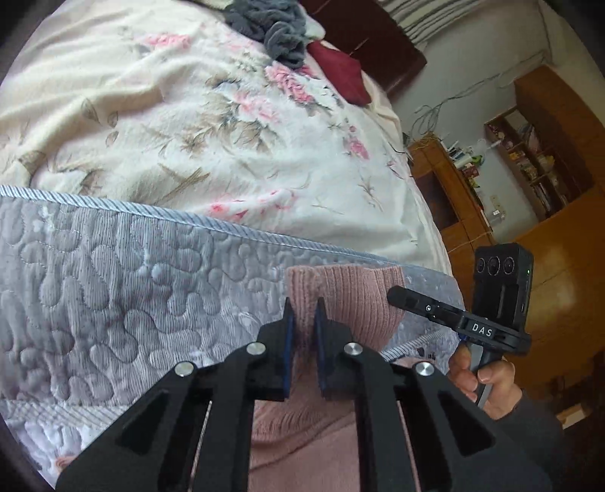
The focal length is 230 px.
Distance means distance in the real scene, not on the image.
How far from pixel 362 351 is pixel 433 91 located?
210.4cm

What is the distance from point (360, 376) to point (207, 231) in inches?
6.52

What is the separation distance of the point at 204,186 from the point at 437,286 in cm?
58.4

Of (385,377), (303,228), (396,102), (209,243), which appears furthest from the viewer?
(396,102)

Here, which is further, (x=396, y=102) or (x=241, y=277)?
(x=396, y=102)

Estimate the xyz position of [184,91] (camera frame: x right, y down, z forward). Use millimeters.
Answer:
(-160, -208, 224)

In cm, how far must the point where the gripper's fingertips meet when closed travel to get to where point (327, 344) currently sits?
4.3

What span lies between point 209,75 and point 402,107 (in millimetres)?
1810

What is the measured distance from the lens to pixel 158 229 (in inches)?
5.85

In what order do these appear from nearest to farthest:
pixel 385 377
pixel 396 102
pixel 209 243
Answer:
pixel 385 377 → pixel 209 243 → pixel 396 102

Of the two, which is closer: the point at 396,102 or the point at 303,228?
the point at 303,228

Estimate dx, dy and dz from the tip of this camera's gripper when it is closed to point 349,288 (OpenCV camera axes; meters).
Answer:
(0.033, -0.005, 0.040)

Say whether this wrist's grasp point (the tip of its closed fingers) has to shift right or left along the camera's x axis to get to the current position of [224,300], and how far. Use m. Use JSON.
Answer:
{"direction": "left", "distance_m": 0.071}

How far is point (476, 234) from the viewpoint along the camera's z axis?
1.409 meters

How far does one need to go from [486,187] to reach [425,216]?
1.855m

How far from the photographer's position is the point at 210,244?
0.614ft

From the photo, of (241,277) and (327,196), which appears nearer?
(241,277)

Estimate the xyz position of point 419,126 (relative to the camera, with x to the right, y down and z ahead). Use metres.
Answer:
(1.032, -1.106, 1.703)

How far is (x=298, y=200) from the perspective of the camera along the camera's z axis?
27.9cm

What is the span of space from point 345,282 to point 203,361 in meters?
0.130

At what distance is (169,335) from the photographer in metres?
0.144

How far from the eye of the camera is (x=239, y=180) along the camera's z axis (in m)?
0.222

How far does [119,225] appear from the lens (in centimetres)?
12.3

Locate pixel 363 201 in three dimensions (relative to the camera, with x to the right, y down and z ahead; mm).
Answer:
(119, -97, 455)

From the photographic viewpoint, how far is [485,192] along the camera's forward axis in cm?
180.6

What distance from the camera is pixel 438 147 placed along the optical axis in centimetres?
170.7

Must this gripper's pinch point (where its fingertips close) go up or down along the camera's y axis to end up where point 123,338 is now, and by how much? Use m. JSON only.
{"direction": "down", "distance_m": 0.026}
